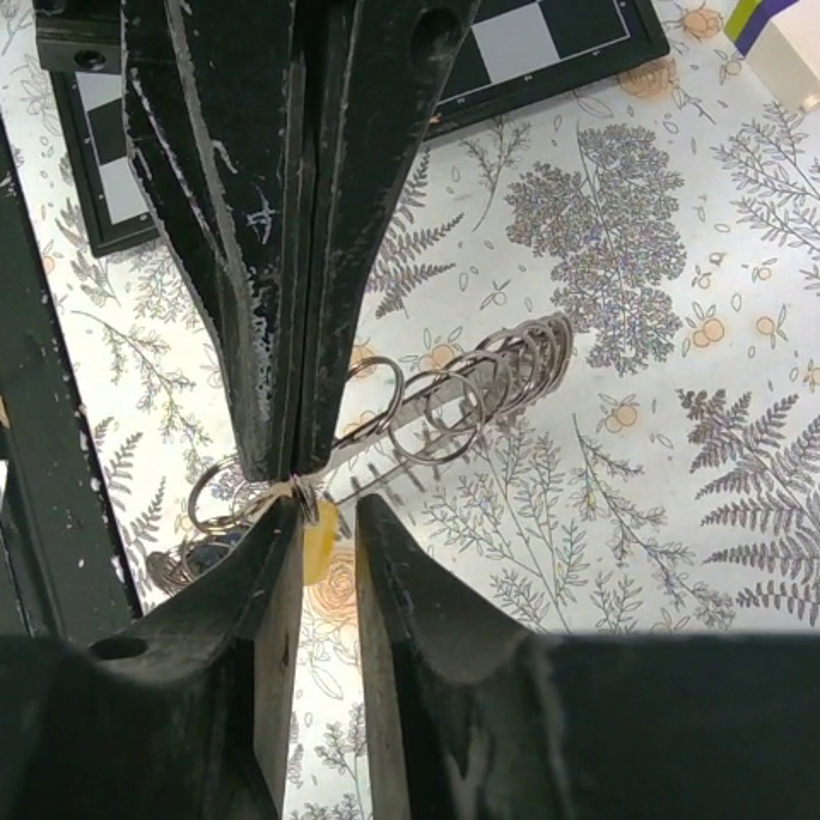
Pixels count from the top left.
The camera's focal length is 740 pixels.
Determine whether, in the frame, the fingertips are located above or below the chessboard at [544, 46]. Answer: below
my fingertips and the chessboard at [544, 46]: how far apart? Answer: 326 millimeters
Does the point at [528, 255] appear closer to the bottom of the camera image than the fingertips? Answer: no
